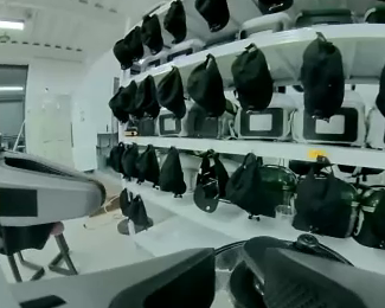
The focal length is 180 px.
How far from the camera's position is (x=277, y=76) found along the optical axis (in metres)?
0.993

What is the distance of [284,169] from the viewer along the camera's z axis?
839 millimetres

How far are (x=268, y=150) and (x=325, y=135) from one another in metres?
0.274

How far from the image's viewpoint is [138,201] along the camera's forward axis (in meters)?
1.286

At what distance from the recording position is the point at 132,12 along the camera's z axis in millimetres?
2245

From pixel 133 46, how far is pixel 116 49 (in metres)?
0.178

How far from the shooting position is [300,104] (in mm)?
690

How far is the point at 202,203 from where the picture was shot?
81.8 cm

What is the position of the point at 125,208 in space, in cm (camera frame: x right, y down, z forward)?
(-54.4, 42.5, 139.9)

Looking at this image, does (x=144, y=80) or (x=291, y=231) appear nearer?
(x=291, y=231)

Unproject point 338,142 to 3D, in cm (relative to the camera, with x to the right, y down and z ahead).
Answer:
(58.1, -5.2, 56.9)

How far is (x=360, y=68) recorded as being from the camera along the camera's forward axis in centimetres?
57.7

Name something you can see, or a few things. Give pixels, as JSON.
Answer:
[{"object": "black knob", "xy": [249, 291]}]

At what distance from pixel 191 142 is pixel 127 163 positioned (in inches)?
21.36

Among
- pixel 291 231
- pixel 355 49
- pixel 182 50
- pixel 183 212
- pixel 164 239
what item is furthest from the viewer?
pixel 164 239

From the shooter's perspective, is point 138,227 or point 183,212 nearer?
point 183,212

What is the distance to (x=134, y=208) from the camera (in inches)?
50.84

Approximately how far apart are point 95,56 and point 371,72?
184.61 inches
